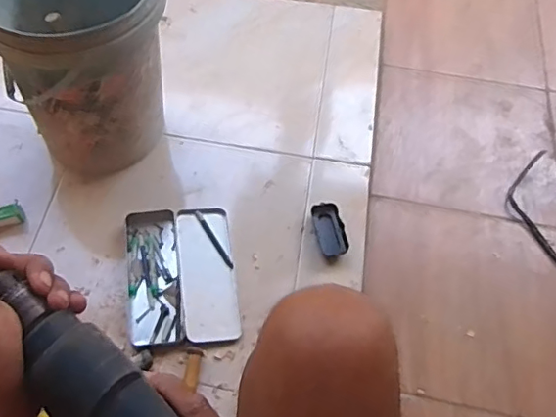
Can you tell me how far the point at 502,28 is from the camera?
58.44 inches

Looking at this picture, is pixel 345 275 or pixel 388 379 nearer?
pixel 388 379

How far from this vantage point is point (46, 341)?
346 mm

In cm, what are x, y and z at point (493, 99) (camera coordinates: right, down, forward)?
(49.9, -25.6, 135.4)

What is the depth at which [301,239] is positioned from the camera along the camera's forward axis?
1.048 metres

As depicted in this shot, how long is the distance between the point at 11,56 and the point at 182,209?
40.6 cm

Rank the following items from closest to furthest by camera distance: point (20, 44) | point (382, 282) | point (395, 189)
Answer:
1. point (20, 44)
2. point (382, 282)
3. point (395, 189)

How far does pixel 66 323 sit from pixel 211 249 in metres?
0.661

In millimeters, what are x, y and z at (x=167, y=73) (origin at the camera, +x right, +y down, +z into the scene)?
(-249, -303, 1213)

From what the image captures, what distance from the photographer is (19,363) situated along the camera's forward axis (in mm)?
336

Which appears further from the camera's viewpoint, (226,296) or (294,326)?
(226,296)

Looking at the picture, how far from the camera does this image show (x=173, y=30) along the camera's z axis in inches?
51.20

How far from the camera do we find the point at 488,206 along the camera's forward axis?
3.908 feet

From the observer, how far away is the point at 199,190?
3.559 ft

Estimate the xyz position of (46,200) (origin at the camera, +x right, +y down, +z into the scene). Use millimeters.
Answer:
(-470, -17, 1067)

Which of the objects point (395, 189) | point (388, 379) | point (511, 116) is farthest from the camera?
point (511, 116)

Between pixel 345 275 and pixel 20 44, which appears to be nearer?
pixel 20 44

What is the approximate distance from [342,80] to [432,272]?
47.8cm

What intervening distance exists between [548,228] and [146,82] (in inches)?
33.24

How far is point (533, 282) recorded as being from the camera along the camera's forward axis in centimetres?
110.4

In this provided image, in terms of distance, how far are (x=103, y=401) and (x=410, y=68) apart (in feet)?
4.035

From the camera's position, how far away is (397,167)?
1222 mm

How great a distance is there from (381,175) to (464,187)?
0.565 feet
